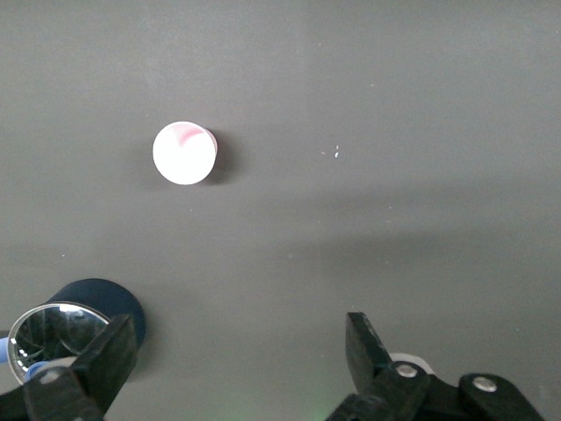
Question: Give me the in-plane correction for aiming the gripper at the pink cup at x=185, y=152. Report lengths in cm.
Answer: 10.0 cm to the left and 9.8 cm up in the end effector's frame.

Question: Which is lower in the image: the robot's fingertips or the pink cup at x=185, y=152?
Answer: The robot's fingertips are lower in the image.

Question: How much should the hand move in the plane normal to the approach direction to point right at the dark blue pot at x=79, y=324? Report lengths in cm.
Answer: In the tool frame, pointing the fingers straight at the dark blue pot at x=79, y=324 calls for a shift of 25.2 cm to the left and 14.1 cm down.

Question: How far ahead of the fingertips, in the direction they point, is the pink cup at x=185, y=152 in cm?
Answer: Something like 34.9 cm.

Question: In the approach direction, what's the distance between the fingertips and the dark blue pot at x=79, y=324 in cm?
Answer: About 33.0 cm, forward only.

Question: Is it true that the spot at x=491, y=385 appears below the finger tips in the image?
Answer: Yes.

